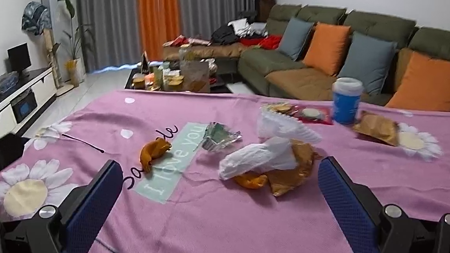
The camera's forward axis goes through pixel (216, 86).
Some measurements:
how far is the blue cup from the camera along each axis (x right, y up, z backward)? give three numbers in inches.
8.7, -0.4, -15.0
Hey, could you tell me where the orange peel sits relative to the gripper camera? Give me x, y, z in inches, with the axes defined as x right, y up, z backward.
-3.6, -3.1, -12.8
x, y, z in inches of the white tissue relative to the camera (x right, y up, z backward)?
1.7, -2.9, -10.7
